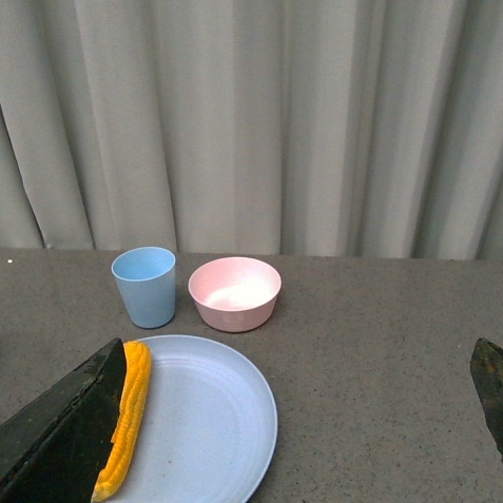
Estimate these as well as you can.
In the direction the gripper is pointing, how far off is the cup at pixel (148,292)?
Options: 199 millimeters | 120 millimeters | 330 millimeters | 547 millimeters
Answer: 330 millimeters
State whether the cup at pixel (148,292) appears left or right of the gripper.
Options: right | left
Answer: left
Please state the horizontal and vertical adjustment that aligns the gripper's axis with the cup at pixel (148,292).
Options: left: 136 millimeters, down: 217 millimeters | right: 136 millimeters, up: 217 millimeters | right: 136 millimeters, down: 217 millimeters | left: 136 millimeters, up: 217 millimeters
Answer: left: 136 millimeters, down: 217 millimeters
